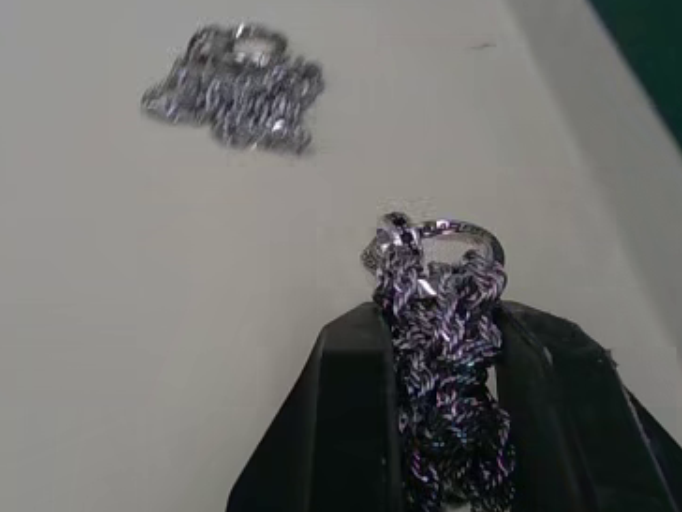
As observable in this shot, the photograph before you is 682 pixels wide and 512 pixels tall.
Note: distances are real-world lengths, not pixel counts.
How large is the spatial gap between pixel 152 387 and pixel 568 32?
14.8 centimetres

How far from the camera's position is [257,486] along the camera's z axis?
6.7 centimetres

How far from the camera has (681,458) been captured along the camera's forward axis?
0.066 m

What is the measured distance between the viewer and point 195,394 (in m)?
0.129

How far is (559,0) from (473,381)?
0.163 meters

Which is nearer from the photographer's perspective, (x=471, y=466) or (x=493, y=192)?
(x=471, y=466)

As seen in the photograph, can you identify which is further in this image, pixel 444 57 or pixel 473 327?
pixel 444 57

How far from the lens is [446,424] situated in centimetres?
8.5

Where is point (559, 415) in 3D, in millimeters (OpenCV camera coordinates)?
(21, 15, 69)

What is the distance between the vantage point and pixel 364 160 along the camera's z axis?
0.555 feet

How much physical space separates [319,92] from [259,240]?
5.0cm

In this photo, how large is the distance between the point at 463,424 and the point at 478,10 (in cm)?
15.6

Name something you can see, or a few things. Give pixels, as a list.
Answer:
- chain (441, 379)

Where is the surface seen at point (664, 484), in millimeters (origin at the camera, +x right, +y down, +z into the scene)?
(28, 20, 63)

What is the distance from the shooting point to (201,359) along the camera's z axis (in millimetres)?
134

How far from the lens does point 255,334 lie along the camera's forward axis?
0.138m

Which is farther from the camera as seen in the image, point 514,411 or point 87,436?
point 87,436

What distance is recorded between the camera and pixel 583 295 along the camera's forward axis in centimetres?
14.4
